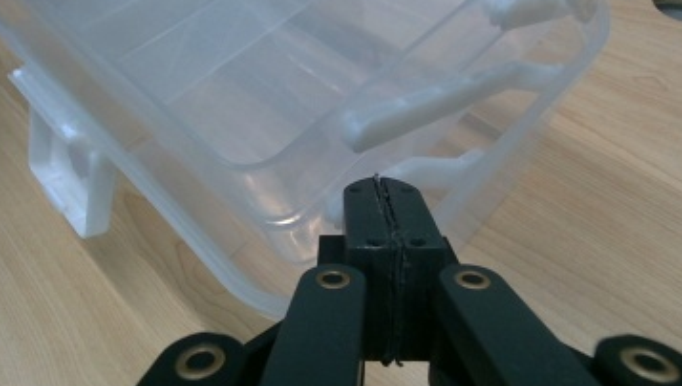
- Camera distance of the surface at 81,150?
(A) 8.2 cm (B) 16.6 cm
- (B) 16.6 cm
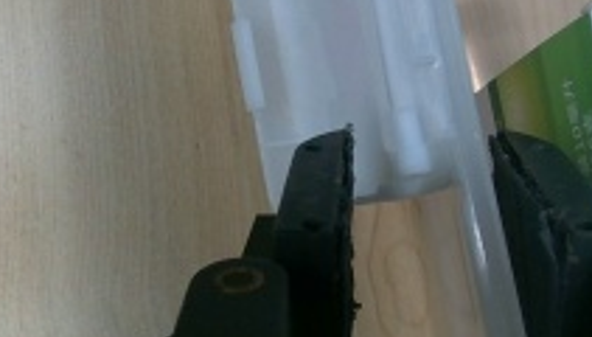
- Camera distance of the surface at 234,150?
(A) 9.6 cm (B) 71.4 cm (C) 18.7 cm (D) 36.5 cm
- (C) 18.7 cm
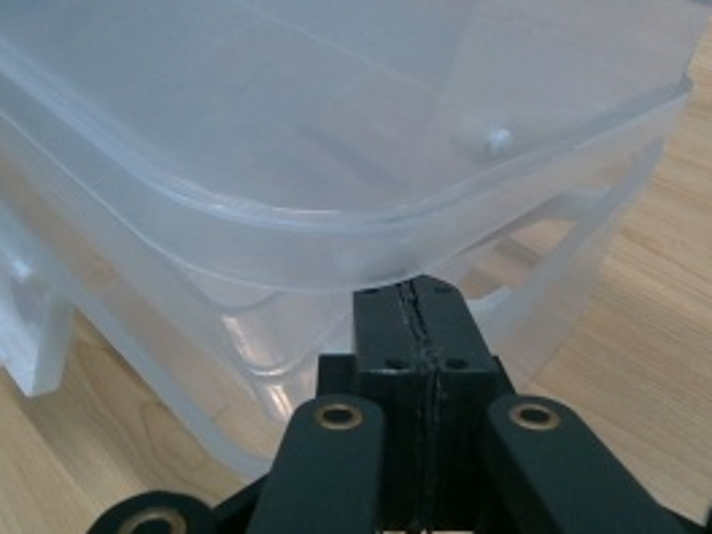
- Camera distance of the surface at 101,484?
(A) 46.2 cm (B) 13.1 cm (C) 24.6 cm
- (C) 24.6 cm
